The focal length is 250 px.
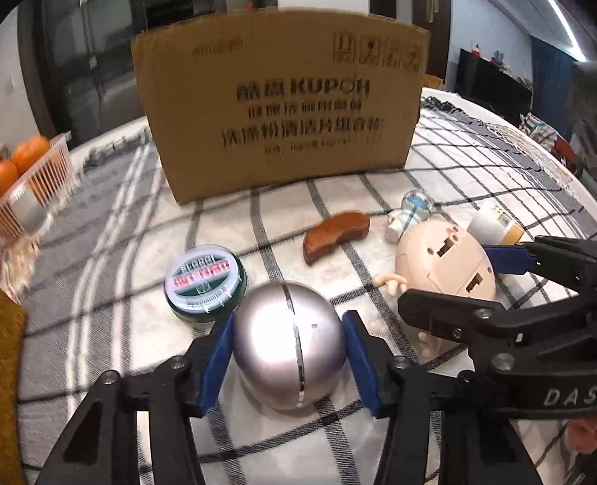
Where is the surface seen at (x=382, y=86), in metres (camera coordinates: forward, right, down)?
(0.161, 0.068, -0.126)

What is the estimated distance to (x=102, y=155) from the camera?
0.328 m

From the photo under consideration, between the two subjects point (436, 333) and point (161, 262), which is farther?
point (161, 262)

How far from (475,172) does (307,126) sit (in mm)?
234

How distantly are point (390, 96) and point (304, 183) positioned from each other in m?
0.111

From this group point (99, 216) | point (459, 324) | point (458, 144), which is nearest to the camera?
point (459, 324)

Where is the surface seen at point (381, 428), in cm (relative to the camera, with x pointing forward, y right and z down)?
(8.7, 4.1, 8.8)

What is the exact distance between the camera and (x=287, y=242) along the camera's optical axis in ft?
0.553

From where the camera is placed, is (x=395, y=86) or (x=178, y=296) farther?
(x=395, y=86)

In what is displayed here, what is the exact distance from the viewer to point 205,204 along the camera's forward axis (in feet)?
0.654

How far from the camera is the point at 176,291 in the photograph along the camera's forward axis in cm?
12.0

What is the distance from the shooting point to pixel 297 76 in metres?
0.143

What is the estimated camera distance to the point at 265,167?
196 mm

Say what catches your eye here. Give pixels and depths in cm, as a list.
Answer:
- green tin [205, 283]: 12.4 cm
- silver metal ball [289, 341]: 9.2 cm

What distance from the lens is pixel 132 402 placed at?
57 mm

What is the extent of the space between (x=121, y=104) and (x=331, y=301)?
0.696 meters

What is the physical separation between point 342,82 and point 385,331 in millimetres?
171

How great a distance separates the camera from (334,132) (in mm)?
186
